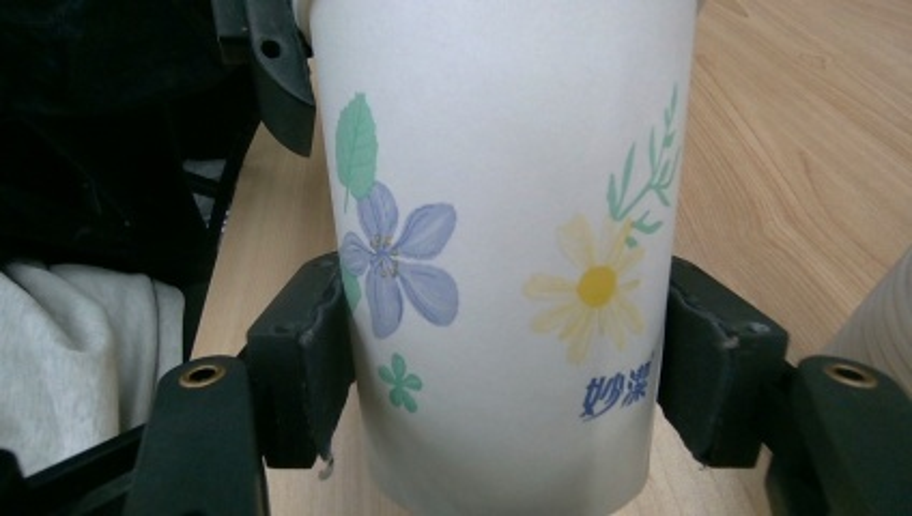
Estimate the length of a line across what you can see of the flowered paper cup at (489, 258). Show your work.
Real size ≈ 5.1 cm
Edges: (343, 258), (670, 258)
Size in pixels = 670 - 343 = 327 px
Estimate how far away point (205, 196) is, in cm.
121.8
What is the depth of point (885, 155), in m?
0.245
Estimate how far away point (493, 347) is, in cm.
6.6
